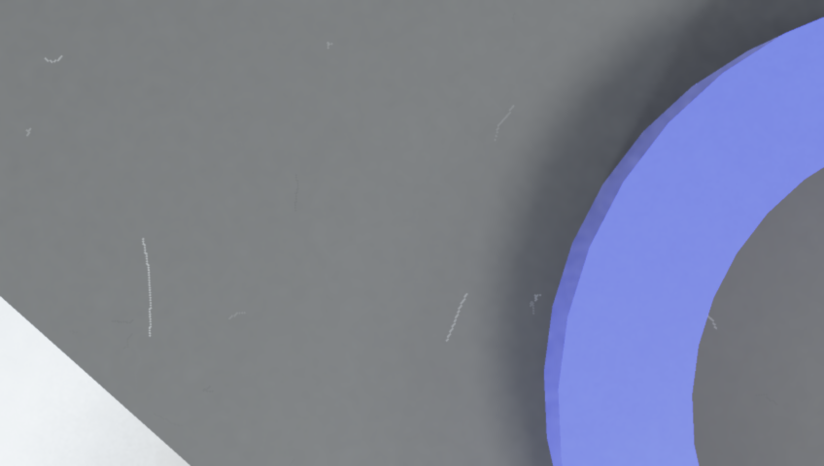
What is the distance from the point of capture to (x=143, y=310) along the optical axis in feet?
0.807

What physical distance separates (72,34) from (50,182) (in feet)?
0.072

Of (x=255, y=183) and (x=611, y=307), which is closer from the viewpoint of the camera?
(x=611, y=307)

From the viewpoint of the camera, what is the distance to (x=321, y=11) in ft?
0.805

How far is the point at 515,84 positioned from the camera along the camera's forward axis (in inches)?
9.67

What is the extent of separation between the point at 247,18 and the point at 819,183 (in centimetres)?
8.7

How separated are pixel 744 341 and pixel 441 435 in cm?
4.7

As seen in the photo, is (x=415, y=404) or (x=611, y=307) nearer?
(x=611, y=307)

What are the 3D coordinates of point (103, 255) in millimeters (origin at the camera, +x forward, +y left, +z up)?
(246, 45, -3)

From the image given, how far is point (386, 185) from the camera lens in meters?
0.246

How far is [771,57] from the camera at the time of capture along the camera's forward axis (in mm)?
221

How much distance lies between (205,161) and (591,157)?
5.6 centimetres

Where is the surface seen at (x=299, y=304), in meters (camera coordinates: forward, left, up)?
(0.246, 0.016, -0.010)

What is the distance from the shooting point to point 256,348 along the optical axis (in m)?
0.246

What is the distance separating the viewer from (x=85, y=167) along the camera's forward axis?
0.246 m

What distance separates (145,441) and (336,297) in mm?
298

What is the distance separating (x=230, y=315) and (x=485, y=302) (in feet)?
0.122

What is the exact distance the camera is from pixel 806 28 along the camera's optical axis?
0.221m

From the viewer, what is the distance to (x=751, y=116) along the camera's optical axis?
0.222 metres

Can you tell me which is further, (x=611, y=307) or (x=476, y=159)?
(x=476, y=159)

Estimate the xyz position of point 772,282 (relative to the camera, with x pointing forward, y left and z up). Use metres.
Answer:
(0.246, -0.053, -0.007)
